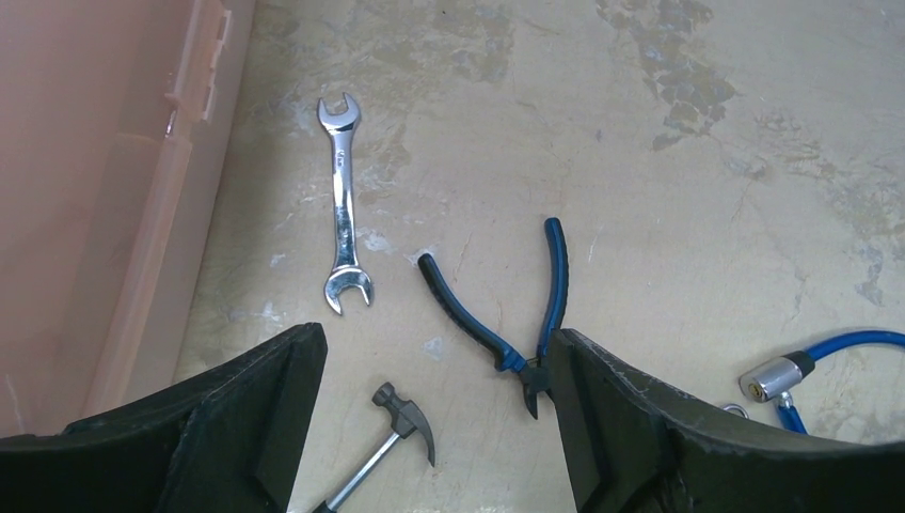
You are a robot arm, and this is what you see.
<question>After giving the photo a quarter turn to the right, is the gripper below or above the wrench at (x=340, y=123)?</question>
<answer>below</answer>
<question>Would the wrench at (x=340, y=123) have a smaller row number than the small hammer at (x=407, y=416) in an image array where row 0 is the top?</question>
<answer>yes</answer>
<question>If a scanner read this picture from top to bottom, which of the small hammer at (x=407, y=416) or the wrench at (x=340, y=123) would get scanned last?</question>
<answer>the small hammer</answer>
